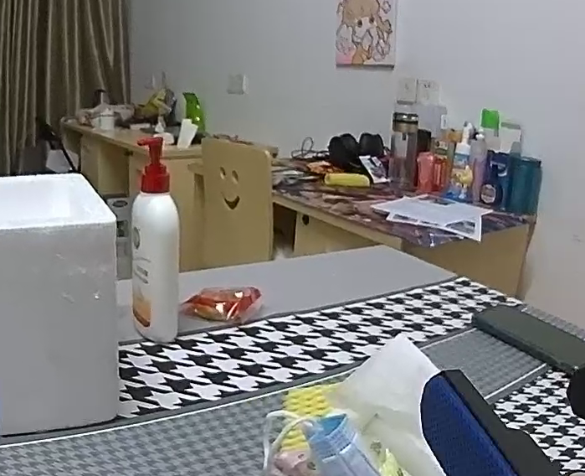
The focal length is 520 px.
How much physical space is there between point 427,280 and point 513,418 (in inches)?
13.55

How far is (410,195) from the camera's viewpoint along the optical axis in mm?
1323

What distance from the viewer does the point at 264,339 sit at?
1.675 ft

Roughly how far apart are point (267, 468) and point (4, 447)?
0.604 feet

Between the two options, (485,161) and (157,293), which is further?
(485,161)

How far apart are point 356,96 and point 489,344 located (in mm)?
1373

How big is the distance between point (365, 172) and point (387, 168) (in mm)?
74

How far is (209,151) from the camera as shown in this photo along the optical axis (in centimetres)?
145.2

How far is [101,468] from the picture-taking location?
302 millimetres

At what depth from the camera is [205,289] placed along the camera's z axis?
1.868ft

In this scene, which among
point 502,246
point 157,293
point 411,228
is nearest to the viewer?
point 157,293

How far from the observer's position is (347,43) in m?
1.758

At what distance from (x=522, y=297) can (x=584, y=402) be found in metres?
1.295

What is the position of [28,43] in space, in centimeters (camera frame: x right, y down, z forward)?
(-182.1, -138.9, 310.7)

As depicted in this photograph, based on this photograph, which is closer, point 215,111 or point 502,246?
point 502,246

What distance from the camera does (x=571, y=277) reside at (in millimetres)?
1192

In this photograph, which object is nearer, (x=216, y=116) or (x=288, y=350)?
(x=288, y=350)

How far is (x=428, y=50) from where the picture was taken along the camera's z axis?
1.483 m

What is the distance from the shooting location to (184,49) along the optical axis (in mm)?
2806

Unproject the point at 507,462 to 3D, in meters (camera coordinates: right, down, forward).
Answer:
(0.039, 0.039, 0.079)

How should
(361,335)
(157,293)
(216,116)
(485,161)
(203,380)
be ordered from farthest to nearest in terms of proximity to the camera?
(216,116) → (485,161) → (361,335) → (157,293) → (203,380)

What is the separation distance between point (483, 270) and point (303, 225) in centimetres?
43.4

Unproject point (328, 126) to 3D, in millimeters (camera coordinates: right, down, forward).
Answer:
(141, -415, 1903)
